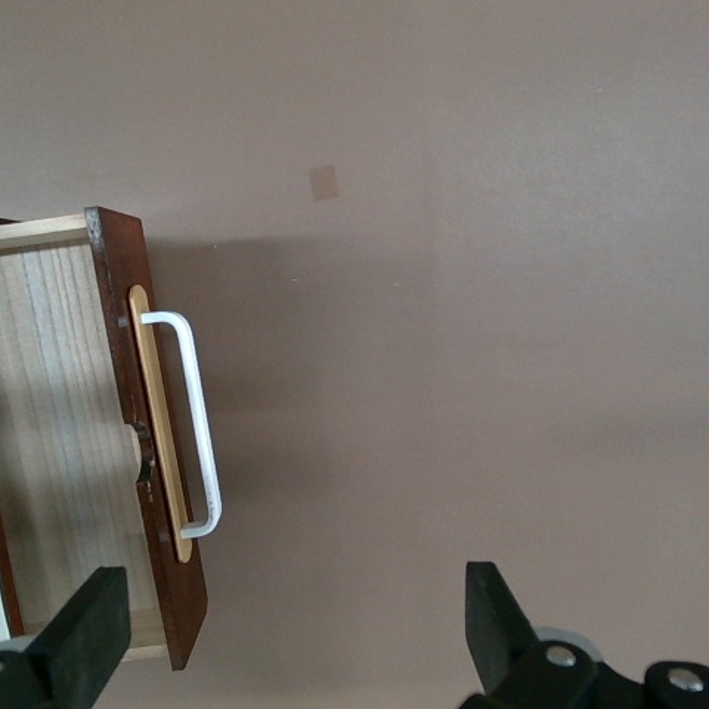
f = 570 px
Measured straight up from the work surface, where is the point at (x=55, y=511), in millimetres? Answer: roughly 145 millimetres
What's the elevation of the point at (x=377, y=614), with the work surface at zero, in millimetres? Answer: roughly 0 millimetres
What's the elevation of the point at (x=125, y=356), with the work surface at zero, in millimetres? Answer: roughly 182 millimetres
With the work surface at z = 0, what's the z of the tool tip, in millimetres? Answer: roughly 396 millimetres
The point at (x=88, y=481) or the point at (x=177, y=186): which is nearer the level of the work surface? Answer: the point at (x=177, y=186)
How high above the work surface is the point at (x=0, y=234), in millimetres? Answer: roughly 162 millimetres
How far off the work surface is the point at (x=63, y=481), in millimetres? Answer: roughly 145 millimetres
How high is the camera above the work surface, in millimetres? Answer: roughly 547 millimetres
